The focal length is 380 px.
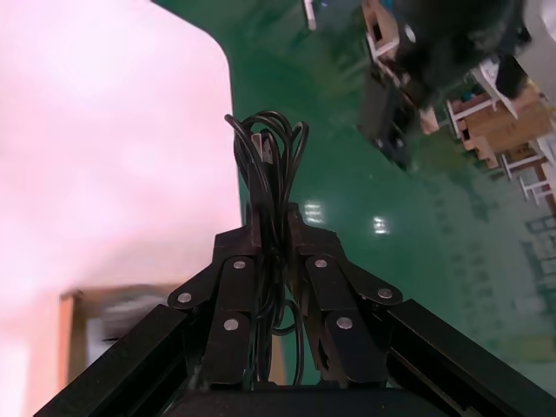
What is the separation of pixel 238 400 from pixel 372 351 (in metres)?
0.032

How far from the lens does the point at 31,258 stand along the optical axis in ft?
1.125

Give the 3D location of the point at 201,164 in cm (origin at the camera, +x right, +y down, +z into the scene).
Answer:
(-11.2, -6.4, 55.0)

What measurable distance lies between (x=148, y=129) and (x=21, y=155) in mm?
167

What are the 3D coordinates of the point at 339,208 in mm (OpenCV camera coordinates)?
(359, -2, 2293)

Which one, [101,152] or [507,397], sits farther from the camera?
[101,152]

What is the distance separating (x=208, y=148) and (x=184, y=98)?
83 millimetres

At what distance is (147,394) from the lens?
8.0 centimetres

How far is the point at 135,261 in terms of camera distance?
1.393 ft

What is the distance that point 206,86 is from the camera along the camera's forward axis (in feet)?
1.991

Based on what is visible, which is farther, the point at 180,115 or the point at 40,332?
the point at 180,115

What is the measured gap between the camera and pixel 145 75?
52.0cm

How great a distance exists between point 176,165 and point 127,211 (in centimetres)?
10.8

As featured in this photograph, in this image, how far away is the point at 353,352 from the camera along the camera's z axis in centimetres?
8.1

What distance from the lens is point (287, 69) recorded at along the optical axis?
101.34 inches

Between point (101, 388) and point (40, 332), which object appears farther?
point (40, 332)

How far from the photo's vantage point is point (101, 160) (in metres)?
0.430

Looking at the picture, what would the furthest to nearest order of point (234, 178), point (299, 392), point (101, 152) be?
point (234, 178)
point (101, 152)
point (299, 392)

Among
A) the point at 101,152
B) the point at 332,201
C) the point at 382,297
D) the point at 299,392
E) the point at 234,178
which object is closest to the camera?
the point at 299,392

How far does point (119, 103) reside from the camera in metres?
0.473

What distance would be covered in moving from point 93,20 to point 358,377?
55.6 cm

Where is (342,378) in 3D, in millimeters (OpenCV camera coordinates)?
(13, 35, 78)

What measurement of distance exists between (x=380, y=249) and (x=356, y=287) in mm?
2375
